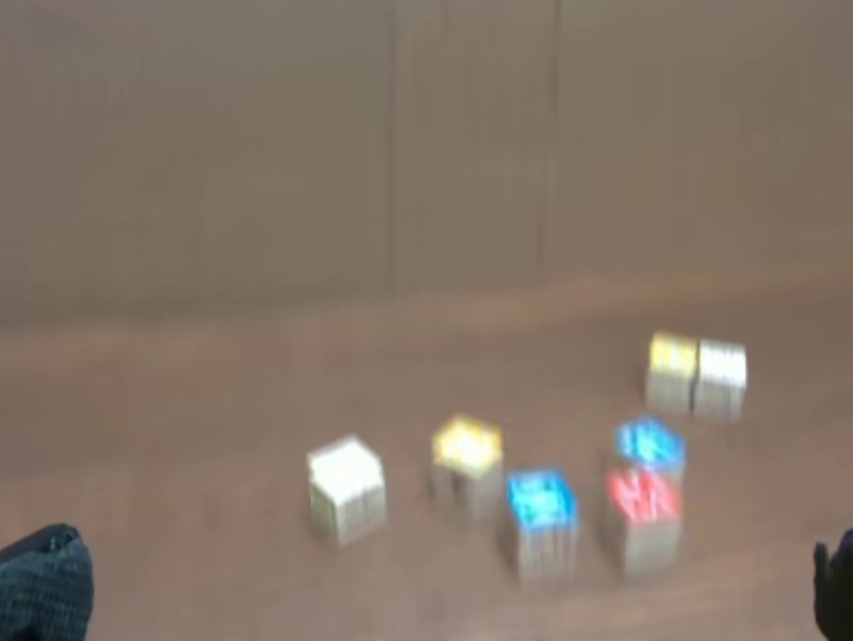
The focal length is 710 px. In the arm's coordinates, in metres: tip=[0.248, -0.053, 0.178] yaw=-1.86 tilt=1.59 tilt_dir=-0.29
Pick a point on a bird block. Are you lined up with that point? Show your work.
Bird block: pixel (344, 464)
Where the gripper would land if lowered straight down: below the picture
Gap right in the picture ≈ -0.050 m
Gap up in the picture ≈ 0.230 m
Picture right, in the arm's axes = (cos(yaw), sin(yaw)) = (cos(-1.86), sin(-1.86)) = (-0.285, -0.958)
Picture up, in the arm's axes = (-sin(yaw), cos(yaw)) = (0.958, -0.285)
Move = gap right * picture right + gap up * picture up = -0.050 * (-0.285, -0.958) + 0.230 * (0.958, -0.285) = (0.235, -0.018) m
Target = tip + move = (0.248, -0.053) + (0.235, -0.018) = (0.483, -0.071) m
Distance to move = sqrt(0.235^2 + (-0.018)^2) = 0.236 m
Lined up (within 0.02 m)? 0.236 >= 0.02, so no
